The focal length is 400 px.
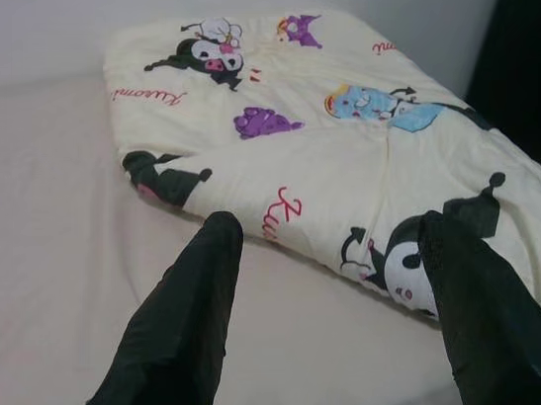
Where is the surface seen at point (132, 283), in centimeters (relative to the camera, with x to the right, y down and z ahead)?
(-18.1, 10.7, 53.9)

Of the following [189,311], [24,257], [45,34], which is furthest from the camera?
[45,34]

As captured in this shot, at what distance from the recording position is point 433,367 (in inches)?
17.67

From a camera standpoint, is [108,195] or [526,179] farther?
[108,195]

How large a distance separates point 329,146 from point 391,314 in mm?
239

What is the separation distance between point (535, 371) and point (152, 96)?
0.79 m

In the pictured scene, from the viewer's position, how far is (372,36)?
0.90 meters

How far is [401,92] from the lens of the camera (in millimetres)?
768

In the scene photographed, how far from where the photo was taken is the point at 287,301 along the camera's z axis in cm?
50.8

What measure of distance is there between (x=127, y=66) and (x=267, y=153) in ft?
1.54

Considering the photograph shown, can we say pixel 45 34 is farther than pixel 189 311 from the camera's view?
Yes

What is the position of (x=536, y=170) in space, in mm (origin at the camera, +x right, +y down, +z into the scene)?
(403, -49, 587)

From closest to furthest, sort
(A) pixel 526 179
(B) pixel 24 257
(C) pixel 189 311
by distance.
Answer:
(C) pixel 189 311
(A) pixel 526 179
(B) pixel 24 257

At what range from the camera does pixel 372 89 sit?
0.78 metres

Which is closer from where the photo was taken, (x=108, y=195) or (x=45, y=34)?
(x=108, y=195)

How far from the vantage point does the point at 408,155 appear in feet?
1.76

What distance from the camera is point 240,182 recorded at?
535 mm

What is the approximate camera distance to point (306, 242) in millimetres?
501

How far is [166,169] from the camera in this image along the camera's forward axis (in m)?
0.58

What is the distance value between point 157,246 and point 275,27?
2.050ft

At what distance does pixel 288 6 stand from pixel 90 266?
0.76 m

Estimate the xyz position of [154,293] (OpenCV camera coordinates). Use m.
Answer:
(-0.021, 0.016, 0.074)

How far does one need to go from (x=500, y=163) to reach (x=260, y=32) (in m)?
0.65
